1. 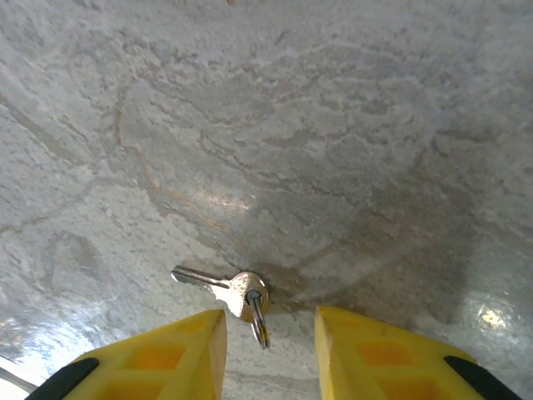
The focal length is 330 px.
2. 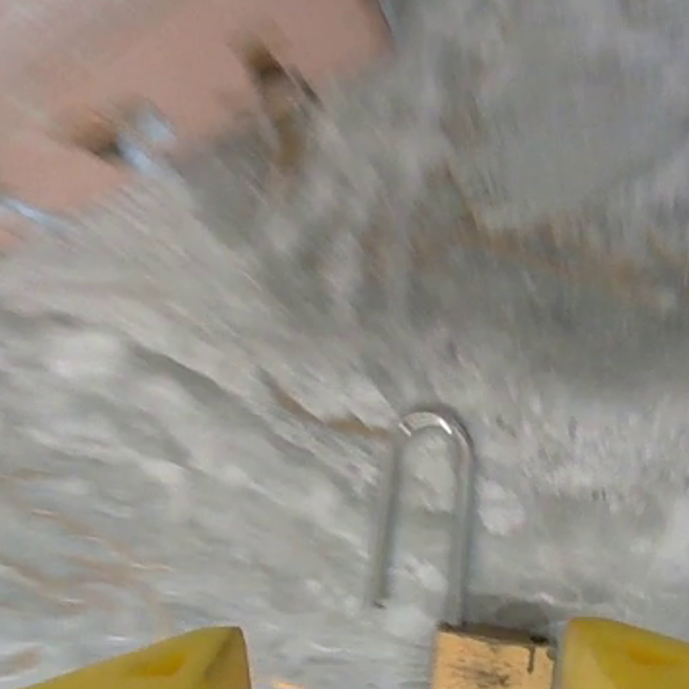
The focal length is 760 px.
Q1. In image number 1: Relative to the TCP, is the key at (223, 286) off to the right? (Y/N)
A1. N

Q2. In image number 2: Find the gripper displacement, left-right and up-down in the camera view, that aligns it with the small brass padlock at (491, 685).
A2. Shift it 22 mm right and 74 mm down.

